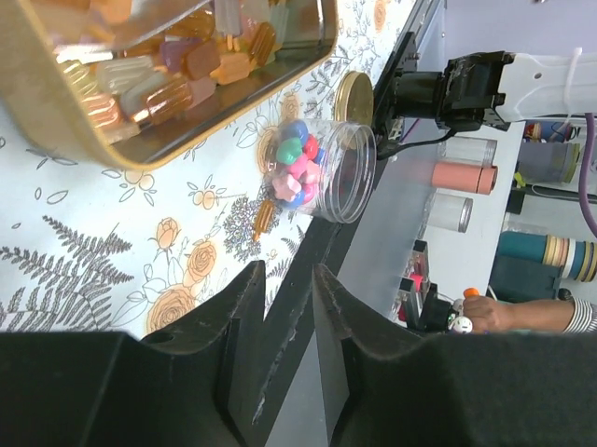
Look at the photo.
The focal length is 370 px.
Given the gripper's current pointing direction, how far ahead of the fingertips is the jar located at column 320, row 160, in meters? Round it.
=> 0.14 m.
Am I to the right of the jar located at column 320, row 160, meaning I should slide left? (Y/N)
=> N.
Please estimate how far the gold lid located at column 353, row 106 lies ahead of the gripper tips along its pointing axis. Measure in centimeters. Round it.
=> 27 cm.
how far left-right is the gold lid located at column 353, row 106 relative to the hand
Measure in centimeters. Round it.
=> Right: 7 cm.
